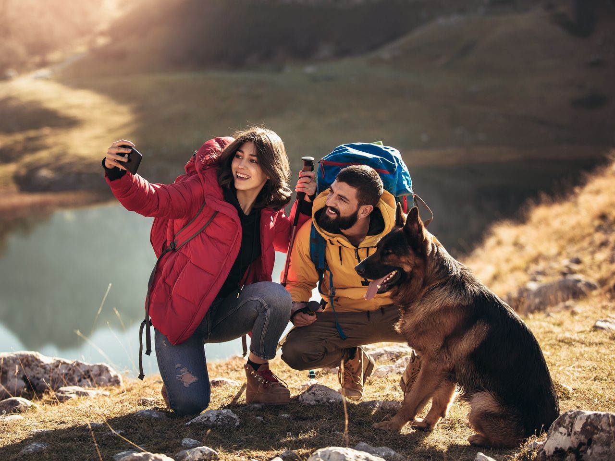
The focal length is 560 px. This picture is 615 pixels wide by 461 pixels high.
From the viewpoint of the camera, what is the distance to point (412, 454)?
13.4 feet

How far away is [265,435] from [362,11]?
256ft

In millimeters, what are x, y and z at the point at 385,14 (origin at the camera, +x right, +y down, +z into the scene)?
(10238, -28496, 74312)

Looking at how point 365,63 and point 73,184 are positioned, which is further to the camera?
point 365,63

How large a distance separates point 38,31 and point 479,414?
83213 mm

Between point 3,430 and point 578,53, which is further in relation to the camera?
point 578,53

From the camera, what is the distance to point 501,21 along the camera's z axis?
5212 centimetres

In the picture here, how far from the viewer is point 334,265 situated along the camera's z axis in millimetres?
5289

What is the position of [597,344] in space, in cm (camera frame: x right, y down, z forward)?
(335, 132, 650)

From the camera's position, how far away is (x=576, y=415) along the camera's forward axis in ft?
11.7

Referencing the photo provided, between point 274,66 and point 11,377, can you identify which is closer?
point 11,377

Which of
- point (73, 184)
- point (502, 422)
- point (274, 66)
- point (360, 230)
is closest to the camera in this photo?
point (502, 422)

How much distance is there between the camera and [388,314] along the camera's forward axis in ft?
17.8

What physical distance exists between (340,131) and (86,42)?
2276 inches

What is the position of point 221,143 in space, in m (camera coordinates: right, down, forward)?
(-0.82, -0.83, 5.35)

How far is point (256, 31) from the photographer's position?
7431 centimetres

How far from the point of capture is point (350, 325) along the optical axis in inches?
212

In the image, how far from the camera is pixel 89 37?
7950 cm

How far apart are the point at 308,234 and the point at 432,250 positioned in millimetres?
1291

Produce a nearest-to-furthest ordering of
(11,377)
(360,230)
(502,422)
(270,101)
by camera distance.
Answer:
1. (502,422)
2. (360,230)
3. (11,377)
4. (270,101)

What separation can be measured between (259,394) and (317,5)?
263ft

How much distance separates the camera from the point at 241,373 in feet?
22.1

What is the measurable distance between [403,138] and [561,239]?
2075 centimetres
